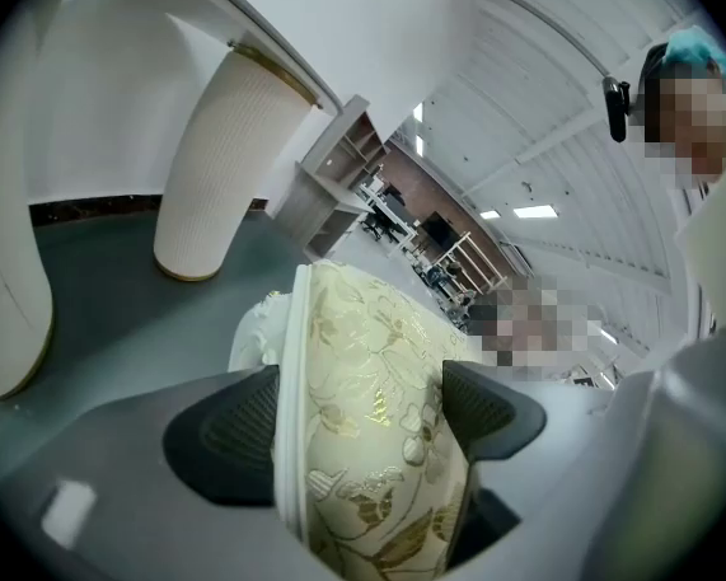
Q: What's the camera's distance to the point at (291,215)?
A: 1.31 m
Q: Estimate the real-world distance between the point at (486,168) and the point at (446,136).
A: 1.18 m
Q: Need depth of the point at (446,136) from the camera.
A: 3.46 m
Q: Find the distance between the point at (291,215) and the point at (486,125).
A: 3.47 m
Q: Length of the straight line joining the point at (504,163) and the point at (317,246)?
A: 3.76 m
Q: How much extra distance from the camera does the point at (504,163) have compared with the point at (317,246)?
A: 0.80 m
Q: I'd like the distance from the camera to the point at (486,168).
A: 3.35 m
